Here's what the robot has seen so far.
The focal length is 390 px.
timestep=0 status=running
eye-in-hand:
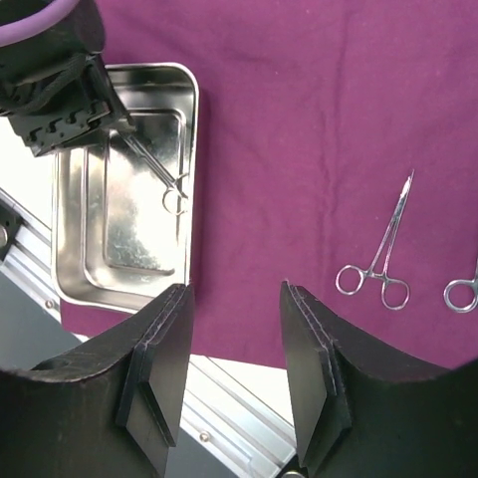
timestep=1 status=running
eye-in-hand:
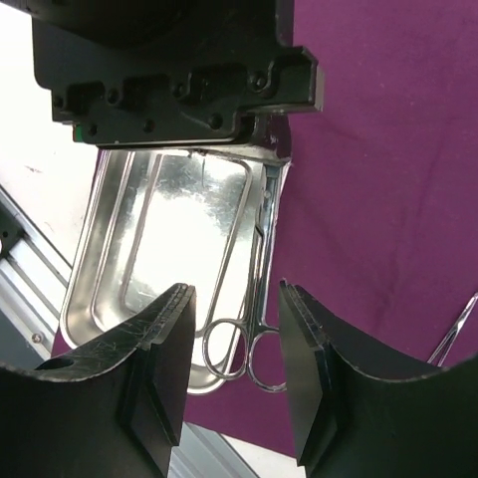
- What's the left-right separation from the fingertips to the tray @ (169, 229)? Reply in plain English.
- Measured sideways from the fingers, the position of the tray @ (169, 229) is 6.1 centimeters left.
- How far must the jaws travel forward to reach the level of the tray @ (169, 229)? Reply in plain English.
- Along the gripper's pointing direction, the tray @ (169, 229) lies ahead of the fingertips by 16.6 centimeters.
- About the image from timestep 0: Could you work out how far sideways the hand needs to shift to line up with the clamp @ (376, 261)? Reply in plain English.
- Taken left-right from the claw, the clamp @ (376, 261) is located 12.8 centimeters right.
